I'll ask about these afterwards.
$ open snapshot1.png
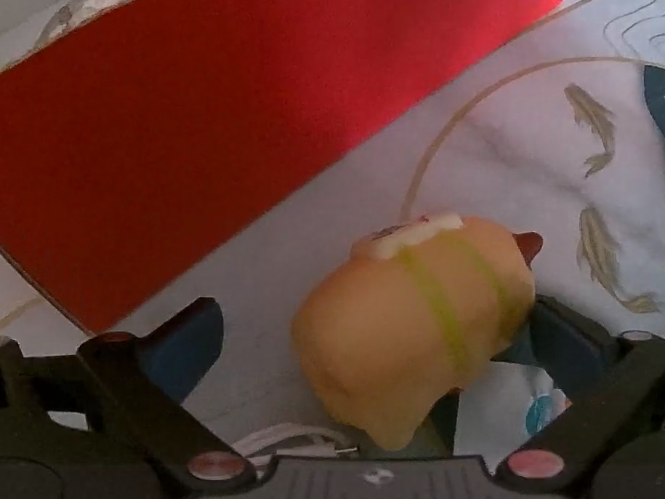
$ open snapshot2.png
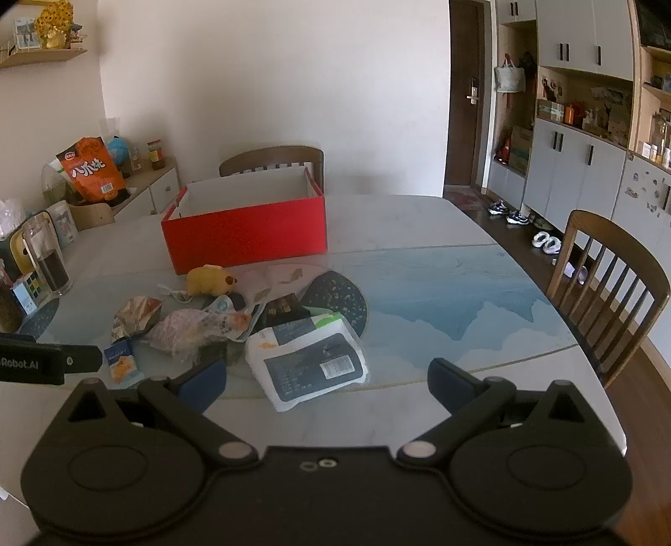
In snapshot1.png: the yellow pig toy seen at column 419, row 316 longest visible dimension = 7 centimetres
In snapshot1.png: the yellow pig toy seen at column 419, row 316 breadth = 5 centimetres
